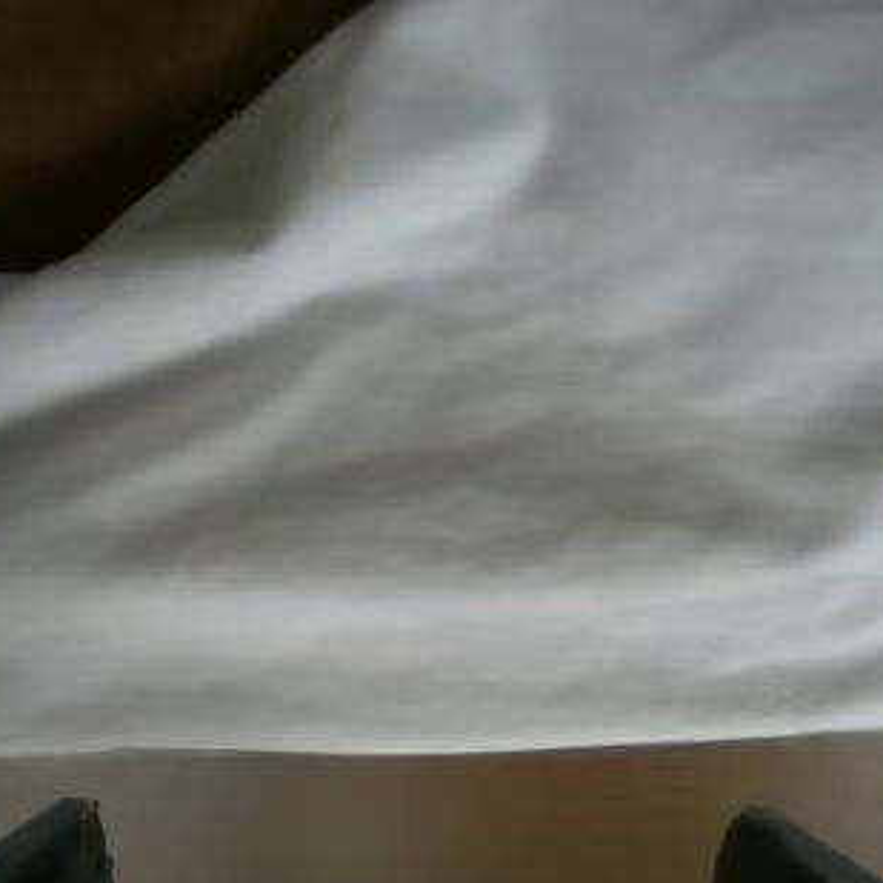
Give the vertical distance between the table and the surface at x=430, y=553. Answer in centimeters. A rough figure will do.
0 cm

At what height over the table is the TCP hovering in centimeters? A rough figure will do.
12 cm

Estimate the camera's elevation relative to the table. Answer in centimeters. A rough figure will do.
17 cm

